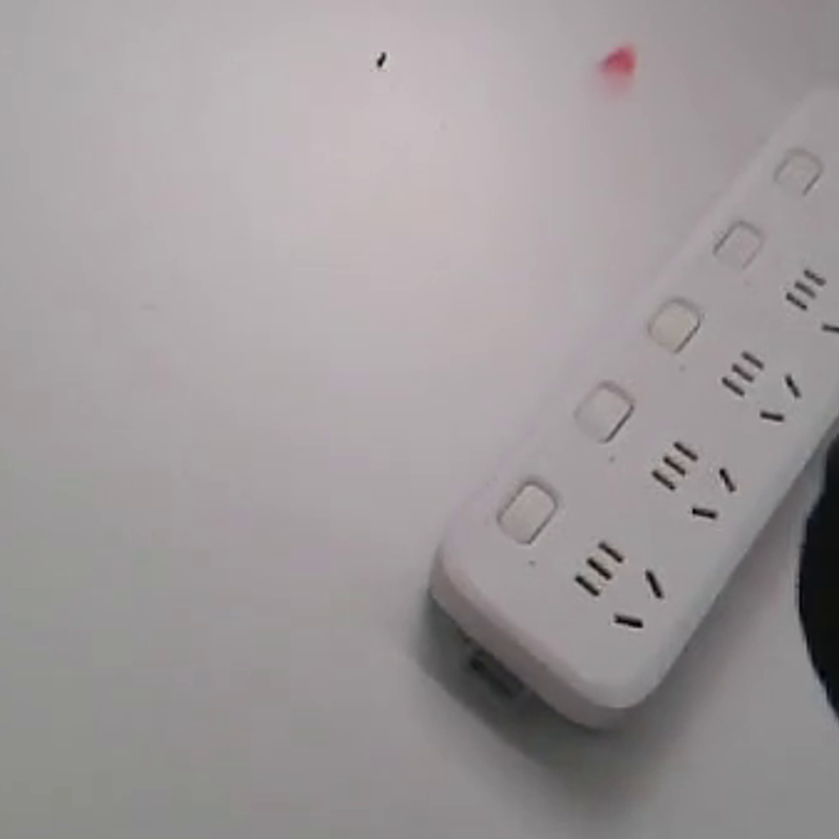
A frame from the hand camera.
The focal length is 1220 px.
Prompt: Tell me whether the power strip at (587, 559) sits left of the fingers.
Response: nope

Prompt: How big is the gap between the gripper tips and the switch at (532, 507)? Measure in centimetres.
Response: 24.2 centimetres

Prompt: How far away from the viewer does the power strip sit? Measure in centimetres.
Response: 34.6 centimetres

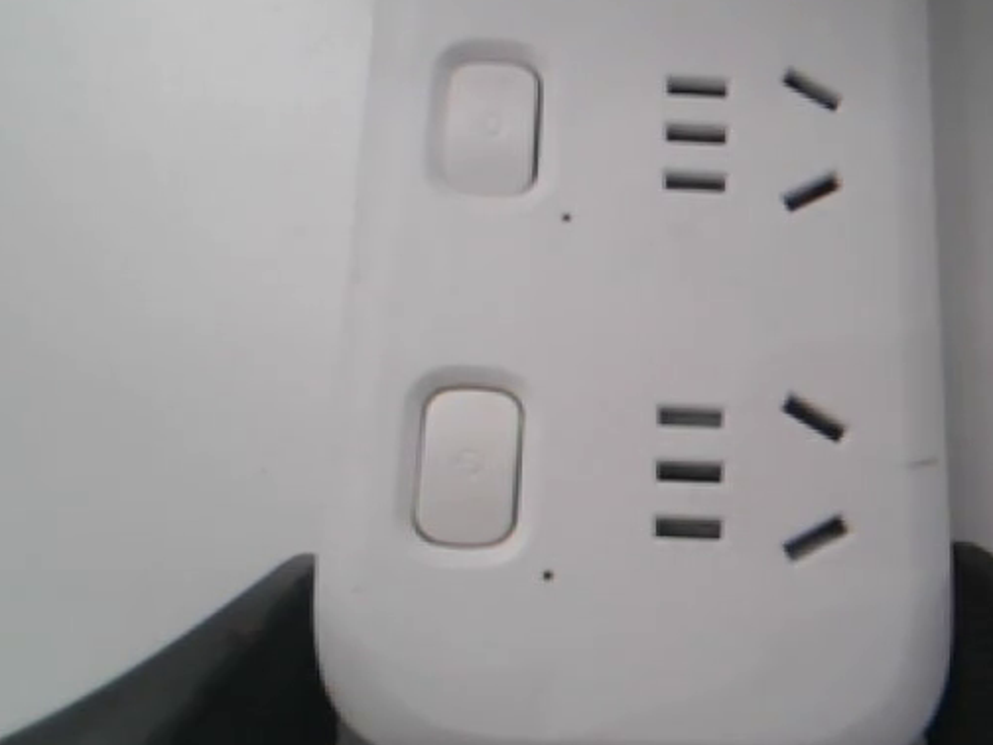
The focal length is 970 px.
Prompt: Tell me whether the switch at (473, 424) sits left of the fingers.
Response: yep

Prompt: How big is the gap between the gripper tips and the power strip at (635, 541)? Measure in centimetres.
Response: 2.5 centimetres

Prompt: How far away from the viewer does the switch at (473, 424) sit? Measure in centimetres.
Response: 10.5 centimetres

